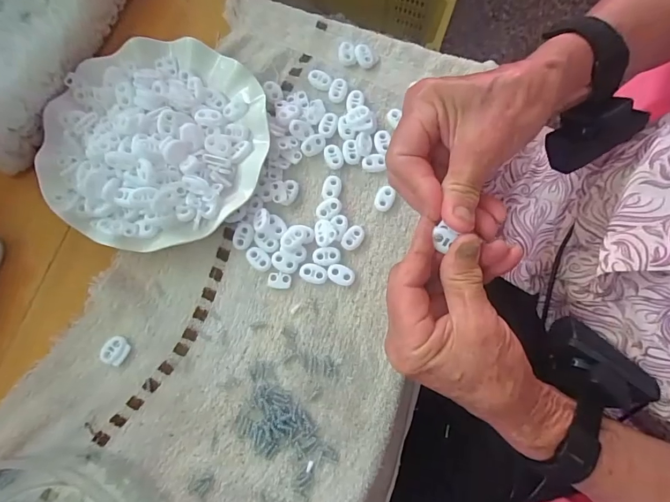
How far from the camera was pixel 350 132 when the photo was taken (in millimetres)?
353

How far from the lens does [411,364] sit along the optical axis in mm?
238

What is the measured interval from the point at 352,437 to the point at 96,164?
28.9 centimetres

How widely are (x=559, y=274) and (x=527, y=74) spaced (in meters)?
0.168

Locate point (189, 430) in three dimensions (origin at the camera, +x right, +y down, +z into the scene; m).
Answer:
(-0.110, 0.136, 0.308)

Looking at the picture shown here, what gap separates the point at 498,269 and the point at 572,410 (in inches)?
4.02

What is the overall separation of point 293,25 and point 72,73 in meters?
0.197

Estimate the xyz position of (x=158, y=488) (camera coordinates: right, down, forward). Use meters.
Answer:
(-0.129, 0.174, 0.297)

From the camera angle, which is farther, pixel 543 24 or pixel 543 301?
pixel 543 24

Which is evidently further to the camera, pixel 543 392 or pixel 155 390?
pixel 155 390

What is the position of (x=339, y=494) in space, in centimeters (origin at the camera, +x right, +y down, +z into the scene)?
(0.3, 17.9, 29.8)

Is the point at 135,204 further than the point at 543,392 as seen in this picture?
Yes

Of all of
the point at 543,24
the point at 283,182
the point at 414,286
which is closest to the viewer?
the point at 414,286

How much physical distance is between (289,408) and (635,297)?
259 mm

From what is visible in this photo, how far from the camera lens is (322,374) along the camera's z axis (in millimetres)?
317

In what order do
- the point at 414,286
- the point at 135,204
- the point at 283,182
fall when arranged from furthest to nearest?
the point at 283,182
the point at 135,204
the point at 414,286

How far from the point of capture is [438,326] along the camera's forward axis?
9.54 inches

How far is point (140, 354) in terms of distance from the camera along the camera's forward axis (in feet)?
1.045

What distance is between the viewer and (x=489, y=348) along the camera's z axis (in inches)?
9.10

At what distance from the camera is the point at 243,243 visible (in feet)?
1.091

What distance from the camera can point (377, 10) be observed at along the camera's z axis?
89.2 cm

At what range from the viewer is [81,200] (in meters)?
0.318

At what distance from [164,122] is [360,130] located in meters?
0.160
